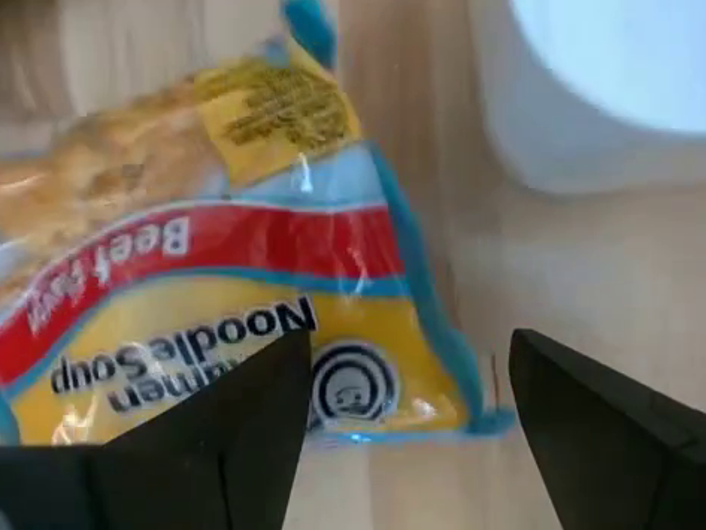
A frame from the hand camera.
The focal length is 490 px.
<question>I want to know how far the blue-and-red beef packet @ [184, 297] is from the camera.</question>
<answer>0.111 m</answer>
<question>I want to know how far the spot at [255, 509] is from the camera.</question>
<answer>0.071 m</answer>
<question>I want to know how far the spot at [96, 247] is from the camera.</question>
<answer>0.115 m</answer>
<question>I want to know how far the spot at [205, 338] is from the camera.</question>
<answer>0.110 m</answer>
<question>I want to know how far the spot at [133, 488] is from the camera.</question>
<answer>0.041 m</answer>
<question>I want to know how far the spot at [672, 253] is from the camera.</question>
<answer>0.136 m</answer>
